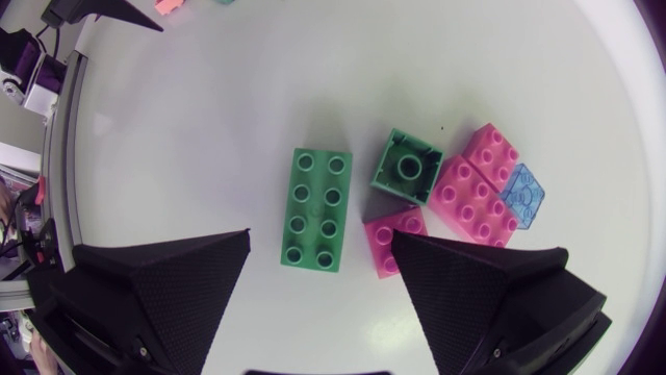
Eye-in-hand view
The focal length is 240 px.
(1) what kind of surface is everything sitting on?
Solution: the things are on a smooth, whitish tabletop with a curved edge.
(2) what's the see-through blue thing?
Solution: a translucent toy building brick
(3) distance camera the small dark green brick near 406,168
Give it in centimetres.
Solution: 12.3
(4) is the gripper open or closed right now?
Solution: it's open
